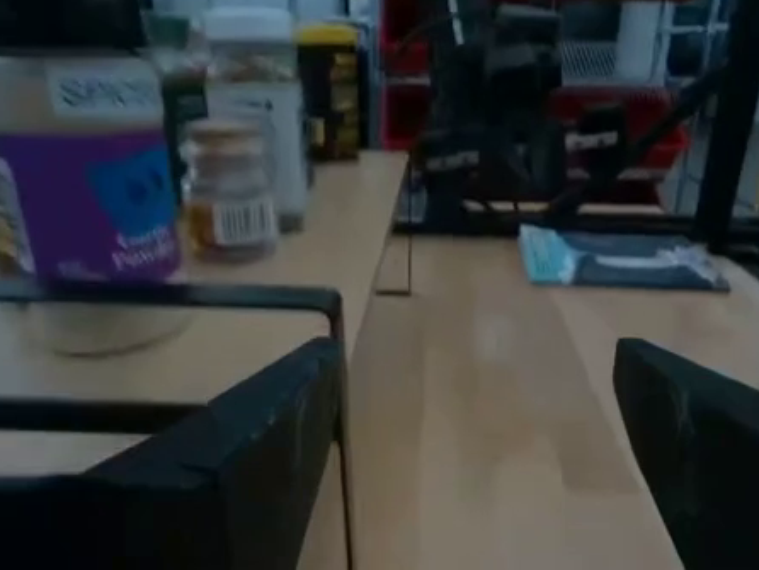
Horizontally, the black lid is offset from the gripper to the left.
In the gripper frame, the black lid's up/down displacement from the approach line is 7.2 cm up.
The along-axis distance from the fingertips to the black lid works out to 5.8 cm.
